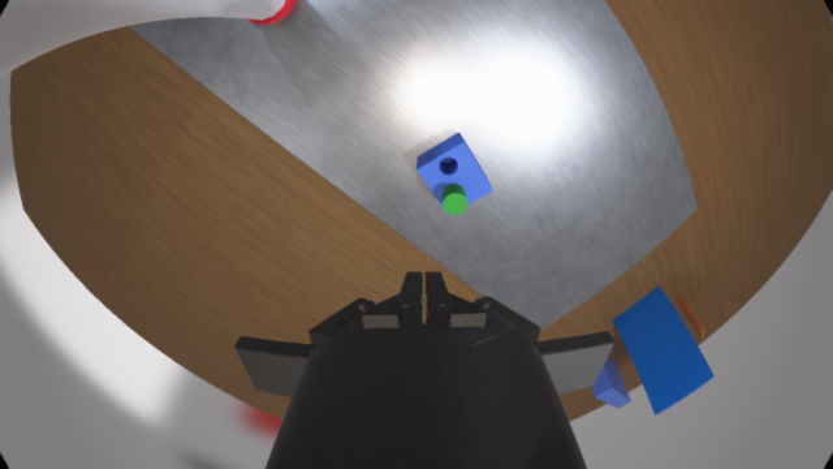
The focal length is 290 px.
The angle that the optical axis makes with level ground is 56°.
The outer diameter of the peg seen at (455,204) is 3.3 cm.
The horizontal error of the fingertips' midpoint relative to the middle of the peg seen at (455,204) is 10.3 cm.
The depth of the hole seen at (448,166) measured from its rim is 4.9 cm.
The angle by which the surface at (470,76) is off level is 0°.
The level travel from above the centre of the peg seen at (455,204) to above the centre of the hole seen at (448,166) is 4.3 cm.
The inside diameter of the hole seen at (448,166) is 2.6 cm.
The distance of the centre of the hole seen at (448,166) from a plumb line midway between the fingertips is 6.2 cm.
